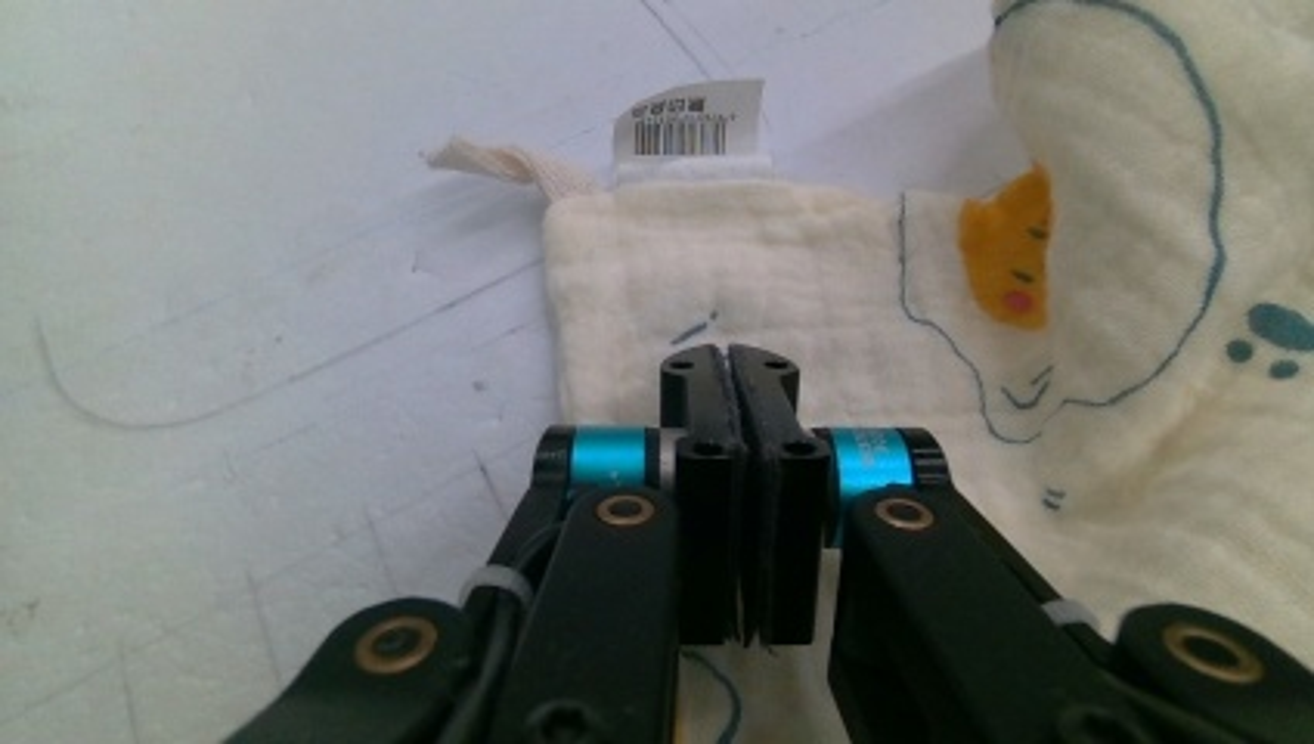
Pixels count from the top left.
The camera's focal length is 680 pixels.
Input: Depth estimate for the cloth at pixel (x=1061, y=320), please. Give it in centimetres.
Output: 10.3cm
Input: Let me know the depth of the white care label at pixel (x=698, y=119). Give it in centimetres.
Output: 13.7cm
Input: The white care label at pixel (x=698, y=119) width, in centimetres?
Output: 1.3cm
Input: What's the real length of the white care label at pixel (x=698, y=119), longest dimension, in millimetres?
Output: 30mm
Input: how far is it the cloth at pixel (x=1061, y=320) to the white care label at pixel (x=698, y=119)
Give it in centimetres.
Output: 7.7cm
